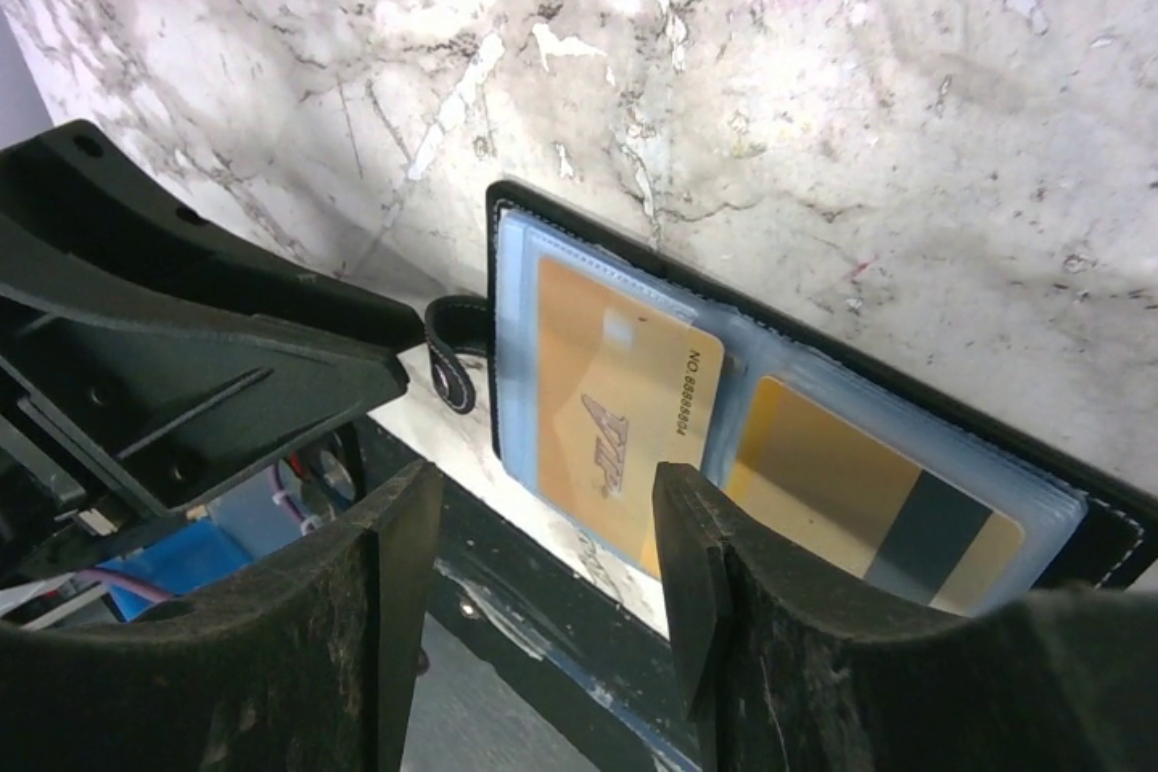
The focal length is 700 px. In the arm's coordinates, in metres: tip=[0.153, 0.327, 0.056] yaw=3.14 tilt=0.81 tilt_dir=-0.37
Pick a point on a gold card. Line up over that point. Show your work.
Gold card: pixel (629, 365)
Where the gripper would land: (655, 404)
Offset right in the image ~ -0.008 m
Offset up in the image ~ 0.008 m
Image right, in the arm's axes = (cos(yaw), sin(yaw)) = (cos(3.14), sin(3.14)) = (-1.000, 0.002)
Image up, in the arm's axes = (-sin(yaw), cos(yaw)) = (-0.002, -1.000)
Move = offset right * image right + offset up * image up = -0.008 * (-1.000, 0.002) + 0.008 * (-0.002, -1.000) = (0.008, -0.008) m
New position = tip + move = (0.153, 0.327) + (0.008, -0.008) = (0.161, 0.319) m
Length of the move = sqrt(0.008**2 + (-0.008)**2) = 0.011 m
Lined up to begin with (within 0.02 m)? 0.011 < 0.02, so yes
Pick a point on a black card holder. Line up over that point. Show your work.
Black card holder: pixel (1128, 529)
Where the gripper would land: (655, 404)
Offset right in the image ~ 0.092 m
Offset up in the image ~ 0.019 m (measured parallel to the ground, though from here the point appears below the landing spot)
Image right, in the arm's axes = (cos(yaw), sin(yaw)) = (cos(3.14), sin(3.14)) = (-1.000, 0.002)
Image up, in the arm's axes = (-sin(yaw), cos(yaw)) = (-0.002, -1.000)
Move = offset right * image right + offset up * image up = 0.092 * (-1.000, 0.002) + 0.019 * (-0.002, -1.000) = (-0.092, -0.019) m
New position = tip + move = (0.153, 0.327) + (-0.092, -0.019) = (0.061, 0.308) m
Length of the move = sqrt((-0.092)**2 + (-0.019)**2) = 0.094 m
Lined up to begin with (within 0.02 m)? 0.094 >= 0.02, so no
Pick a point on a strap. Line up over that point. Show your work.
Strap: pixel (459, 322)
Where the gripper would land: (655, 404)
Offset right in the image ~ -0.073 m
Offset up in the image ~ -0.004 m
Image right, in the arm's axes = (cos(yaw), sin(yaw)) = (cos(3.14), sin(3.14)) = (-1.000, 0.002)
Image up, in the arm's axes = (-sin(yaw), cos(yaw)) = (-0.002, -1.000)
Move = offset right * image right + offset up * image up = -0.073 * (-1.000, 0.002) + (-0.004) * (-0.002, -1.000) = (0.073, 0.004) m
New position = tip + move = (0.153, 0.327) + (0.073, 0.004) = (0.226, 0.331) m
Length of the move = sqrt(0.073**2 + 0.004**2) = 0.073 m
Lined up to begin with (within 0.02 m)? 0.073 >= 0.02, so no
